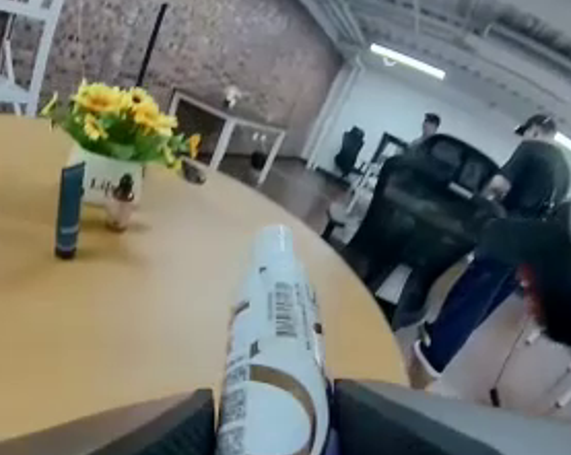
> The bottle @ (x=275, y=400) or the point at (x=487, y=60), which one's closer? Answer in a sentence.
Between the point at (x=487, y=60) and the bottle @ (x=275, y=400), the one that comes first in depth is the bottle @ (x=275, y=400).
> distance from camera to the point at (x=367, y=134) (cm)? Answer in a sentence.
From the viewpoint of this photo, the point at (x=367, y=134) is 520.1 centimetres away.
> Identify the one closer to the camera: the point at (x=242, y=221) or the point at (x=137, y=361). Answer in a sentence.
Of the point at (x=242, y=221) and the point at (x=137, y=361), the lower depth value goes to the point at (x=137, y=361).
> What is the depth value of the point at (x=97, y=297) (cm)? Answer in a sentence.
By my estimate, the point at (x=97, y=297) is 29.1 centimetres from the camera.
